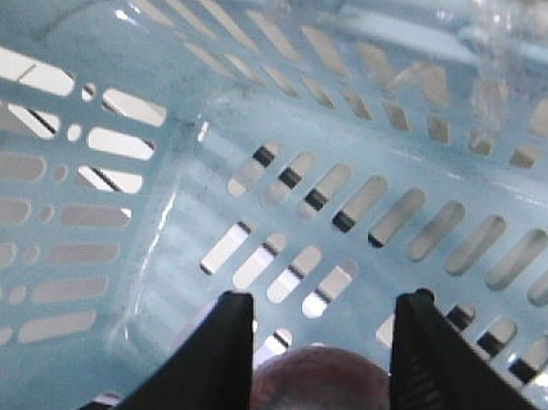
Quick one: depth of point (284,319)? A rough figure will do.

0.32 m

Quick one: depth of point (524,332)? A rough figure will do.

0.27 m

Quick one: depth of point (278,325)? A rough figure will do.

0.32 m

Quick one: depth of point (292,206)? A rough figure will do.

0.32 m

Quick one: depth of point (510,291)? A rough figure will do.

0.28 m

